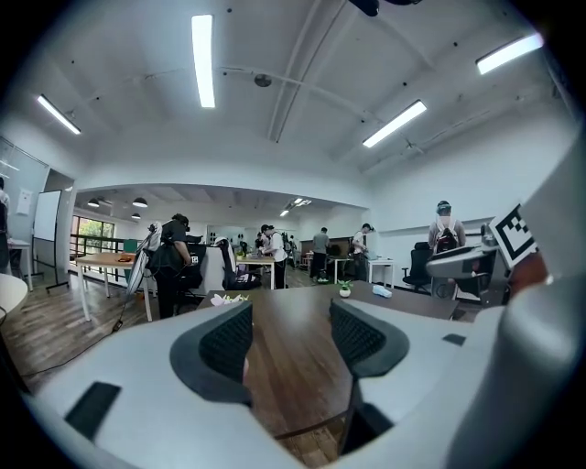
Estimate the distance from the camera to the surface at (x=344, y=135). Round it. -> About 8 feet
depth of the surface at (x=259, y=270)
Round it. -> About 15 feet
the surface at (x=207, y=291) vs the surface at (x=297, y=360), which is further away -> The surface at (x=207, y=291)
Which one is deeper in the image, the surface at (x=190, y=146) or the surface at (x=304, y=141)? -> The surface at (x=304, y=141)
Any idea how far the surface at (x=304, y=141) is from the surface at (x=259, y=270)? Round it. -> About 13 feet
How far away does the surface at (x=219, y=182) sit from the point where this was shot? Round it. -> About 8 feet
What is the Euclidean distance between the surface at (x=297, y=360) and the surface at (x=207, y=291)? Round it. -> About 8 feet
